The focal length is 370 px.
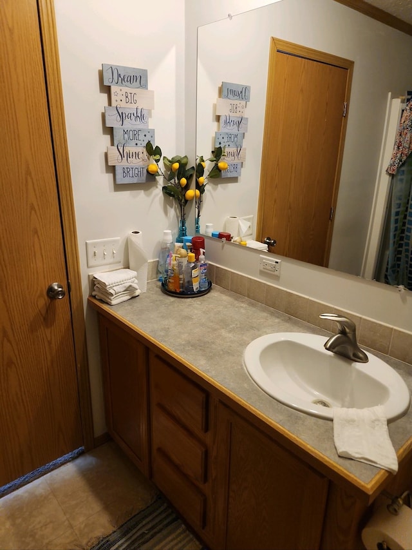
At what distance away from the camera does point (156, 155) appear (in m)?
1.65

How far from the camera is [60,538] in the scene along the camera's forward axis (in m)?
1.45

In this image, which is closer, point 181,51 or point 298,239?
point 298,239

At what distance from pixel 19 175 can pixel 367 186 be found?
1.21 meters

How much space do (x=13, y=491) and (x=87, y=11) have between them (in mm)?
1992

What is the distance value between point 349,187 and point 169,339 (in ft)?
2.60

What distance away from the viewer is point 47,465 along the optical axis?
5.77ft

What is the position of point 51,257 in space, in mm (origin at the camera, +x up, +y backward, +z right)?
(70, -1499, -623)

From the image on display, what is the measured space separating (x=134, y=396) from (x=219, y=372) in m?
0.59

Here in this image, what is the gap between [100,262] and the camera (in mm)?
1639

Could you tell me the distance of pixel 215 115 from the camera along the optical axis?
1.66m

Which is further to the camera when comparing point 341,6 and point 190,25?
point 190,25

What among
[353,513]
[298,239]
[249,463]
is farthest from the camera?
[298,239]

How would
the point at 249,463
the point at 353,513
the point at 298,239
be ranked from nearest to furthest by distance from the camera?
the point at 353,513 → the point at 249,463 → the point at 298,239

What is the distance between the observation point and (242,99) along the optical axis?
1549 millimetres

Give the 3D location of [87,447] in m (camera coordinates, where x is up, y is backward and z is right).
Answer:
(-0.86, -1.84, -0.59)

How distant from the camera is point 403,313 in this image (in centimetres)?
115

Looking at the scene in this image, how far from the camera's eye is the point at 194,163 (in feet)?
5.85

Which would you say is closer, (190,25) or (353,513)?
(353,513)

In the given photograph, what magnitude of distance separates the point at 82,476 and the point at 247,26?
206cm

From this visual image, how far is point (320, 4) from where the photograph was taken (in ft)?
4.00

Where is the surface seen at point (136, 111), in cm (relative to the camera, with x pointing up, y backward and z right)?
(68, -155, -29)

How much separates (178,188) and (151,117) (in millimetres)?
334
